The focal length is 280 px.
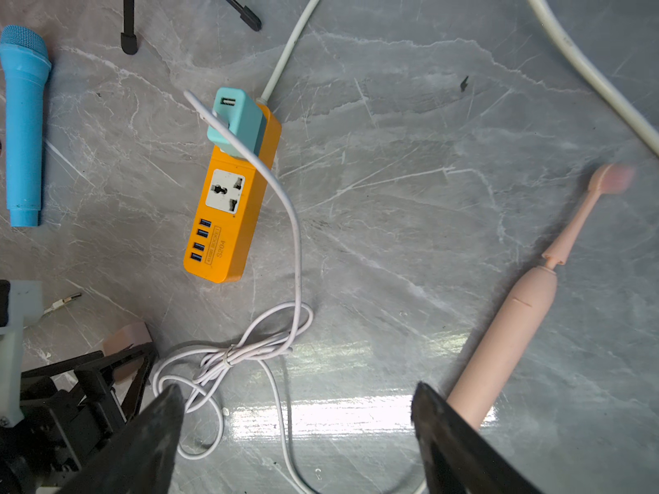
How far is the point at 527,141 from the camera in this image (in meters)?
0.240

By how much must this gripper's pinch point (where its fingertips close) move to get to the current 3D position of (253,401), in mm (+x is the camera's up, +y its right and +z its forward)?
(-92, -65, 170)

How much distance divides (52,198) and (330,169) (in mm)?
365

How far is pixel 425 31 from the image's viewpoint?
0.840ft

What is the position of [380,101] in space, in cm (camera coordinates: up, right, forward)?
(12.5, 4.5, 25.9)

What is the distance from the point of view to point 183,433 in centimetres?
27.6

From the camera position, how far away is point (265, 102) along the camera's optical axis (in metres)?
0.269

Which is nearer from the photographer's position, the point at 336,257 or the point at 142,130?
the point at 336,257

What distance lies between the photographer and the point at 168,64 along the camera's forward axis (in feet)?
0.982

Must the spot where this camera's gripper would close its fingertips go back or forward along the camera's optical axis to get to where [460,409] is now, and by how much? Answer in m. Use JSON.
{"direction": "forward", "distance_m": 0.125}

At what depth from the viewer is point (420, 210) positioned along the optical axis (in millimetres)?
250

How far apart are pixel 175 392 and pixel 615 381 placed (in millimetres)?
292

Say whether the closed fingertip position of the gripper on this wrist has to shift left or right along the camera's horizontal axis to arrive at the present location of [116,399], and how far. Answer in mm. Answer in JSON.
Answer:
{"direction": "left", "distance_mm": 151}

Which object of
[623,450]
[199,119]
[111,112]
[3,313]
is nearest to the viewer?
[3,313]

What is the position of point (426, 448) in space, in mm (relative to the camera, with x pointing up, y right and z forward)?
(-62, 31, 97)

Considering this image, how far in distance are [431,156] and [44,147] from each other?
0.477 meters

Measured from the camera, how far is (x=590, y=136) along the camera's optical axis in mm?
234

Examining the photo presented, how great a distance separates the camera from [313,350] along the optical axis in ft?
0.848

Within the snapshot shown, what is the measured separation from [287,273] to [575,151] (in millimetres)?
248

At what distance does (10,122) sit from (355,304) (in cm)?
45.7

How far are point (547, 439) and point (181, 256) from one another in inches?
13.74

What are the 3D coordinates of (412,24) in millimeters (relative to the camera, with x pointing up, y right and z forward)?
(188, 74, 258)

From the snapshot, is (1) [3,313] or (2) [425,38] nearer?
(1) [3,313]

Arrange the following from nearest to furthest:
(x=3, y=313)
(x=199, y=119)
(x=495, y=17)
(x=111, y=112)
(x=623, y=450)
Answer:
(x=3, y=313), (x=623, y=450), (x=495, y=17), (x=199, y=119), (x=111, y=112)

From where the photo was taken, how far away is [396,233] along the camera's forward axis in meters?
0.252

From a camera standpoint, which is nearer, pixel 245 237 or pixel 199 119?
pixel 245 237

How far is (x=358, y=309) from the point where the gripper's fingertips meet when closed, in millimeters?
162
